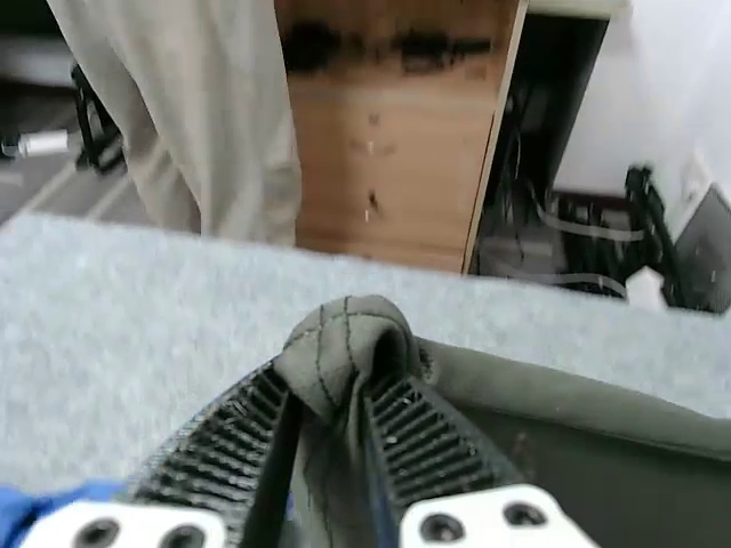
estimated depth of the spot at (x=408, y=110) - 0.923 m
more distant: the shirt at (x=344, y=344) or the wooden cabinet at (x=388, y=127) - the wooden cabinet
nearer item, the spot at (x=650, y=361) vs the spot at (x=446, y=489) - the spot at (x=446, y=489)
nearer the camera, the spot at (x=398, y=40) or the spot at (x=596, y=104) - the spot at (x=398, y=40)
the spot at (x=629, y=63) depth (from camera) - 1.196 m
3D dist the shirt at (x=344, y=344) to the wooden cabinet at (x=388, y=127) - 0.879 m
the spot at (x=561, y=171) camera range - 1.394 m
